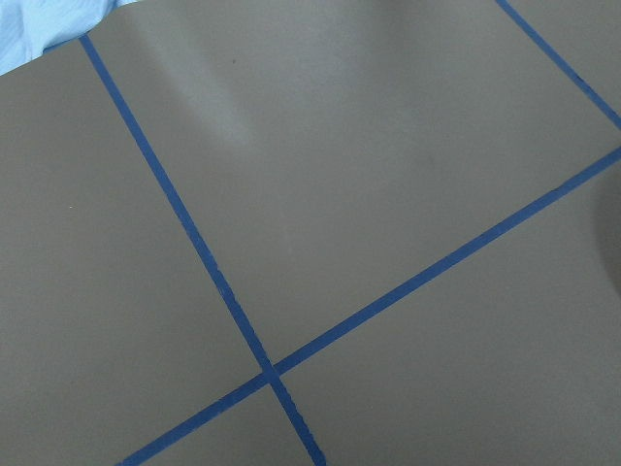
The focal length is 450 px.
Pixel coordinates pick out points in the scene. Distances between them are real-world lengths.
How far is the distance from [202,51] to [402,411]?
39.1 cm

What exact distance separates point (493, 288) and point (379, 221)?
112 mm

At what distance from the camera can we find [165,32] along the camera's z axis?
472 mm

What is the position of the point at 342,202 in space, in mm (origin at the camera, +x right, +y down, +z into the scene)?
(28, -30, 412)

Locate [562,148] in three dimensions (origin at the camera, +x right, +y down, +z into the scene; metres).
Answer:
(0.236, -0.082, 0.424)

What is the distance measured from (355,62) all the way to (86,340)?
1.183 ft

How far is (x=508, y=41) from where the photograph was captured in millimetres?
460

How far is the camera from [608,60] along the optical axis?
0.450 metres

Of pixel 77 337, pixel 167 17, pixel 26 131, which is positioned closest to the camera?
pixel 77 337

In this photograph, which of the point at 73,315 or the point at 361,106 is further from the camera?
the point at 361,106

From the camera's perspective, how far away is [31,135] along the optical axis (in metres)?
0.440

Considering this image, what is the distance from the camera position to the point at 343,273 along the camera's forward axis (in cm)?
39.3

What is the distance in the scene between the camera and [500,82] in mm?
446

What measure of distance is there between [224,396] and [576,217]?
342mm

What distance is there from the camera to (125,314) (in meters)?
0.386

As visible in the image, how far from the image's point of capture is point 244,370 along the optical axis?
0.371 m

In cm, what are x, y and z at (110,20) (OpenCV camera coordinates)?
(-21.4, -22.8, 47.8)

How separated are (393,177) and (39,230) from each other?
0.328 m

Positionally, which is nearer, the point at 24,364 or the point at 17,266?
the point at 24,364

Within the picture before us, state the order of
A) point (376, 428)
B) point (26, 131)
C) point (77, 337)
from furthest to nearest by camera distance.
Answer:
1. point (26, 131)
2. point (77, 337)
3. point (376, 428)

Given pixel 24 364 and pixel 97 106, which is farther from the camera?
pixel 97 106

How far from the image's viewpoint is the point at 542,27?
18.27 inches

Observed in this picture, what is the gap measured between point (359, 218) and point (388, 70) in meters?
0.161
